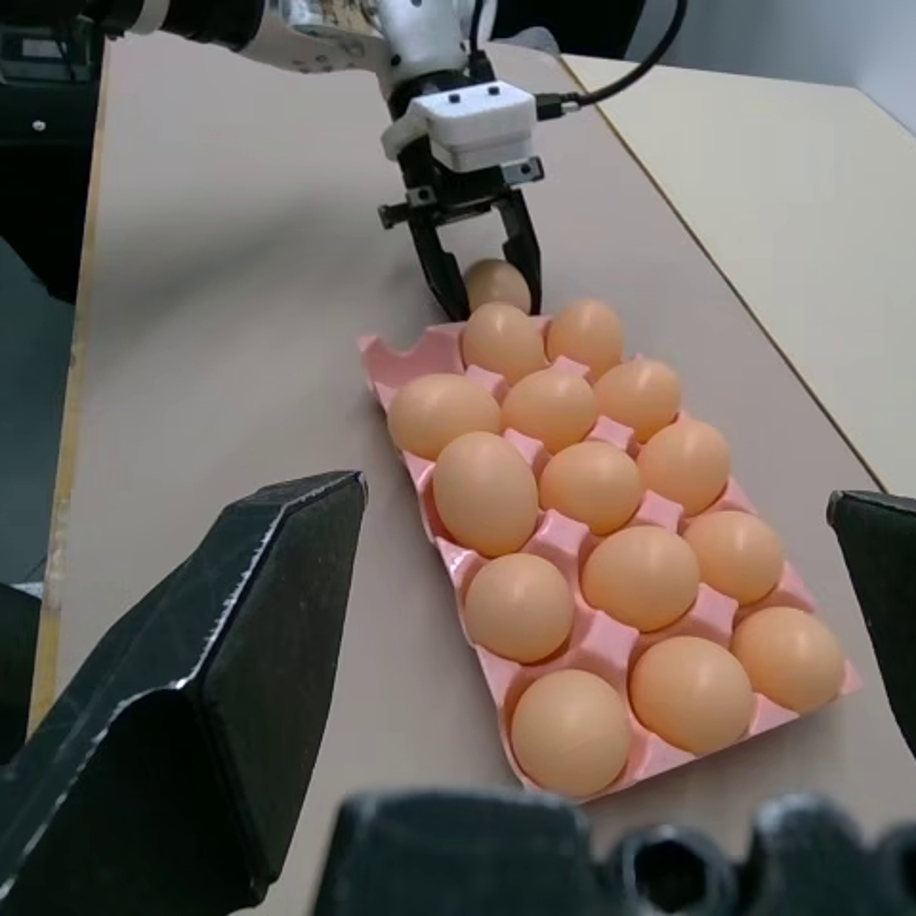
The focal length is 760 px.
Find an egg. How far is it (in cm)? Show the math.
Location: (693, 697)
Endpoints: (637, 665), (751, 723)
Apparent size = √((751 - 637)² + (723 - 665)²) = 128 px
Physical size ≈ 4.3 cm
Distance from the camera = focal length · physical size / apparent size = 760 · 4.3 / 128 = 25.5 cm
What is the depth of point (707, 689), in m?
0.251
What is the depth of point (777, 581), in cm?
30.1
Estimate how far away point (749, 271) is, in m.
0.524
